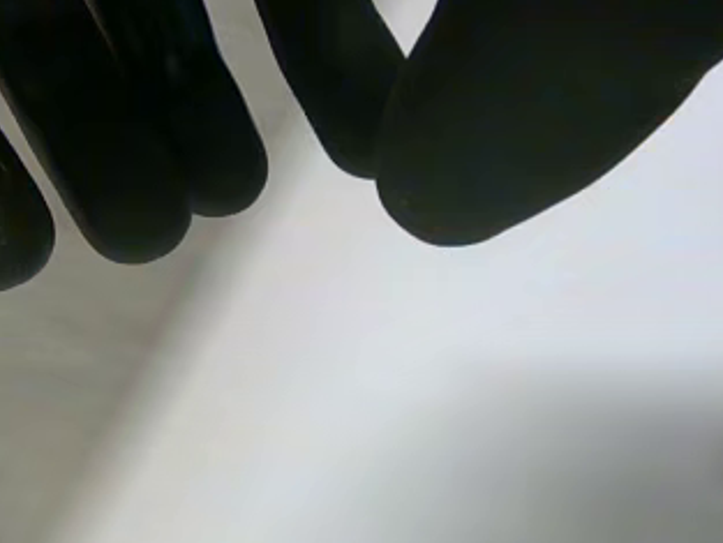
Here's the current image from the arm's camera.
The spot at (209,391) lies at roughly 18.4 inches from the camera.
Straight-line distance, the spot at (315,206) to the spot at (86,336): 6.5 inches.
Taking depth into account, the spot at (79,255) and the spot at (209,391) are 5.4 inches apart.
